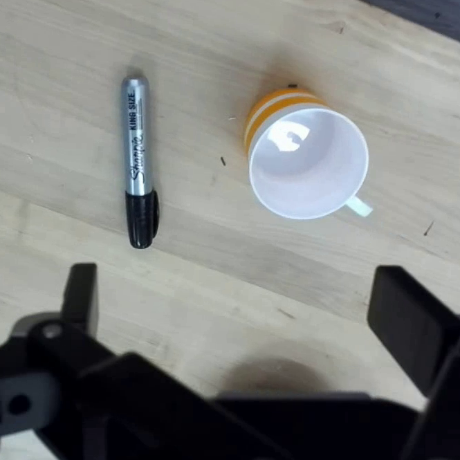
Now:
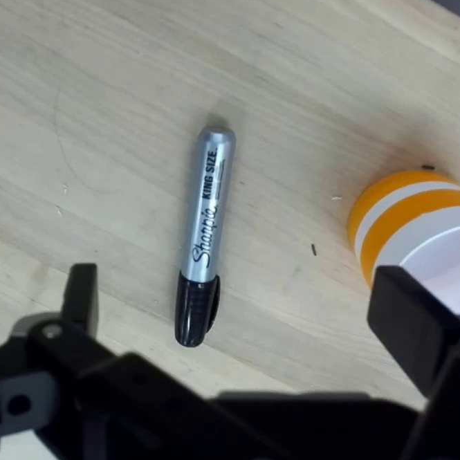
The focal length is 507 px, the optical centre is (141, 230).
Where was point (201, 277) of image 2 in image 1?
[140, 191]
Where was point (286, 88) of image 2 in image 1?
[179, 40]
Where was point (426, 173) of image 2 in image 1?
[288, 90]
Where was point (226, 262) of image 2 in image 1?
[160, 179]
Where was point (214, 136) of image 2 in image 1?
[131, 82]
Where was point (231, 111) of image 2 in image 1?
[144, 63]
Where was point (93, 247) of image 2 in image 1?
[60, 183]
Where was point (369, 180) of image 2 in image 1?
[252, 102]
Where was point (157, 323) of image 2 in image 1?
[116, 236]
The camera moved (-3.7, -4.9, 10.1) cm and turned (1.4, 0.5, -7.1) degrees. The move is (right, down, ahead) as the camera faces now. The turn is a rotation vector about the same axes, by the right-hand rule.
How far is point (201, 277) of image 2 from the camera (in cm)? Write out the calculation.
In image 1: (140, 191)
Lens distortion: small
Corrected for the turn = (140, 191) rotated by (-1.4, -0.5, 7.1) degrees = (140, 203)
Shift in y = 203 - 277 = -74 px
Pixels from centre = 203 - 230 = -27 px
Depth = (focal length * move down - pixels from centre * move ahead) / shift = (507 * (-4.9) - (-27) * 10.1) / (-74) = (-2484.3 - (-272.7)) / (-74) = -2211.6 / (-74) = 29.9 cm
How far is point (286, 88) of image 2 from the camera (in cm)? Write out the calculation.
In image 1: (179, 40)
Lens distortion: small
Corrected for the turn = (179, 40) rotated by (-1.4, -0.5, 7.1) degrees = (196, 60)
Shift in x = 196 - 286 = -90 px
Pixels from centre = 196 - 141 = 55 px
Depth = (focal length * move right - pixels from centre * move ahead) / shift = (507 * (-3.7) - 55 * 10.1) / (-90) = (-1875.9 - 555.5) / (-90) = -2431.4 / (-90) = 27.0 cm
